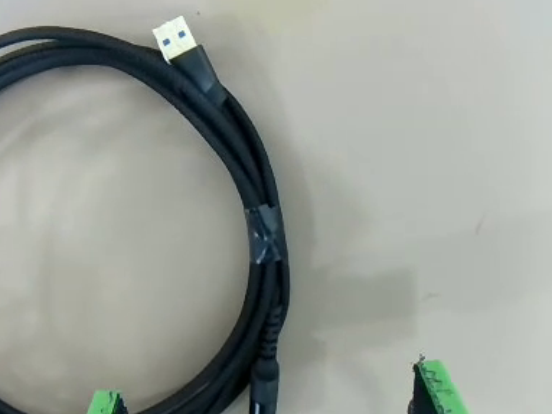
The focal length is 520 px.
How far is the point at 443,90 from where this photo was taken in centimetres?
20.4

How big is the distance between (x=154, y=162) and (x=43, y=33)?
6.4 cm

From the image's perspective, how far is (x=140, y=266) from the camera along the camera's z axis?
194 mm

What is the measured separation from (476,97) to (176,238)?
0.136 m

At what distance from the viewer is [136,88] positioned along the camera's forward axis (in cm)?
19.0

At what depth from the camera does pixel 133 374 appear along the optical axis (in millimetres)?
196

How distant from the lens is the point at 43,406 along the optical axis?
0.634 ft

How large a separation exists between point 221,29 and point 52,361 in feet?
0.484

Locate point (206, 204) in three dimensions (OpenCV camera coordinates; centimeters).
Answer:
(-2.6, -0.1, 19.5)

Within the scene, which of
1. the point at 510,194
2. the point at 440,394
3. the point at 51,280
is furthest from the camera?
the point at 510,194

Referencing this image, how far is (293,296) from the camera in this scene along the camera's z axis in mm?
201

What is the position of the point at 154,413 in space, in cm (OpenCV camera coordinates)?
(-4.7, 8.0, 19.0)

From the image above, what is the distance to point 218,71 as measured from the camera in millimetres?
192

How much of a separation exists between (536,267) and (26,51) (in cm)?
23.4

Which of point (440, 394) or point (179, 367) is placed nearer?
point (440, 394)

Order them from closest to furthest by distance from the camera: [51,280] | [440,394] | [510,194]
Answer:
[440,394], [51,280], [510,194]

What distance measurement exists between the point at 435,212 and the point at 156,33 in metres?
0.129

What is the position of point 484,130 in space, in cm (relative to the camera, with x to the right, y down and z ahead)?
(8.8, -3.3, 20.8)

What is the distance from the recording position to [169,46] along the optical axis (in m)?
0.178

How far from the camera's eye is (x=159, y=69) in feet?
0.565

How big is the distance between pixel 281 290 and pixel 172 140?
70mm

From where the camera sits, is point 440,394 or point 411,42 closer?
point 440,394
